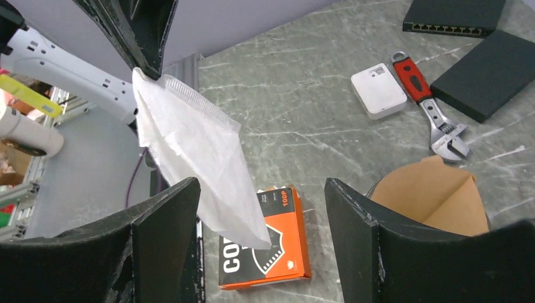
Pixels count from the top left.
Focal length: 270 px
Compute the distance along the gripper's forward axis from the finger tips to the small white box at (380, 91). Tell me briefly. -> Looks like 0.328 meters.
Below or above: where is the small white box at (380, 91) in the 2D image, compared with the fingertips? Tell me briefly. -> The small white box at (380, 91) appears above the fingertips in the 2D image.
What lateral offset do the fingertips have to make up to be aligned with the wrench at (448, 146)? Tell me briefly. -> Should be 0.283 meters right.
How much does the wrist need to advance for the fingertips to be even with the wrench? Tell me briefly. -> 0.200 meters.
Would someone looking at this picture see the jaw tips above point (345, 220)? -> Yes.
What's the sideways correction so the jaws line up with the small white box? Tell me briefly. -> 0.204 meters right or so.
